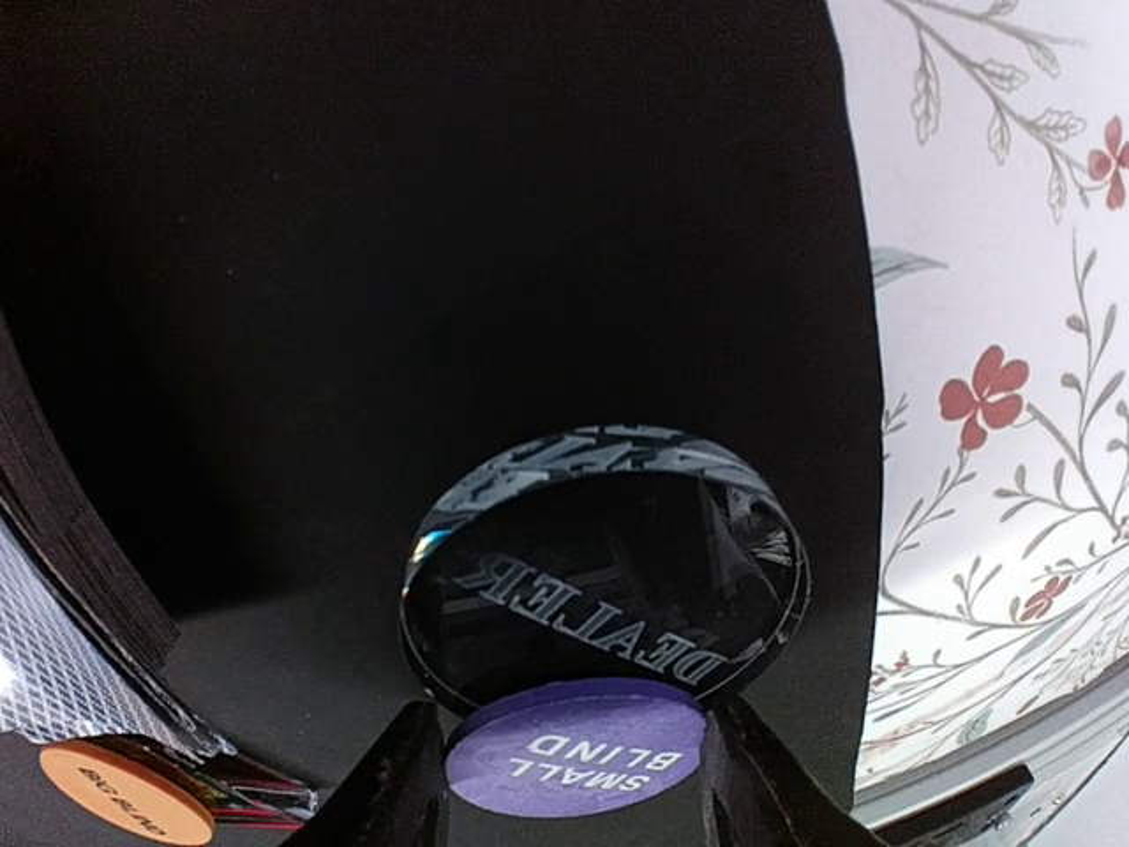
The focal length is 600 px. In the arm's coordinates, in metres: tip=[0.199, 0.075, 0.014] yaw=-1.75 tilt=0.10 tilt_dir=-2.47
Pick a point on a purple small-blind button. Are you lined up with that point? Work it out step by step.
Purple small-blind button: at (583, 749)
Spot straight below the gripper: (576, 727)
Error right in the image: about 0.001 m
Error up in the image: about 0.004 m
Image right, in the arm's axes = (cos(yaw), sin(yaw)) = (cos(-1.75), sin(-1.75)) = (-0.178, -0.984)
Image up, in the arm's axes = (-sin(yaw), cos(yaw)) = (0.984, -0.178)
Move = error right * image right + error up * image up = 0.001 * (-0.178, -0.984) + 0.004 * (0.984, -0.178) = (0.004, -0.002) m
Goal = tip + move = (0.199, 0.075) + (0.004, -0.002) = (0.203, 0.073) m
Distance to move = sqrt(0.004^2 + (-0.002)^2) = 0.004 m
Lined up (within 0.02 m)? 0.004 < 0.02, so yes
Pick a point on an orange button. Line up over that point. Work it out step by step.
Orange button: at (112, 786)
Spot straight below the gripper: (576, 727)
Error right in the image: about -0.108 m
Error up in the image: about -0.026 m
Image right, in the arm's axes = (cos(yaw), sin(yaw)) = (cos(-1.75), sin(-1.75)) = (-0.178, -0.984)
Image up, in the arm's axes = (-sin(yaw), cos(yaw)) = (0.984, -0.178)
Move = error right * image right + error up * image up = -0.108 * (-0.178, -0.984) + (-0.026) * (0.984, -0.178) = (-0.006, 0.111) m
Goal = tip + move = (0.199, 0.075) + (-0.006, 0.111) = (0.193, 0.186) m
Distance to move = sqrt((-0.006)^2 + 0.111^2) = 0.111 m
Lined up already (within 0.02 m)? 0.111 >= 0.02, so no
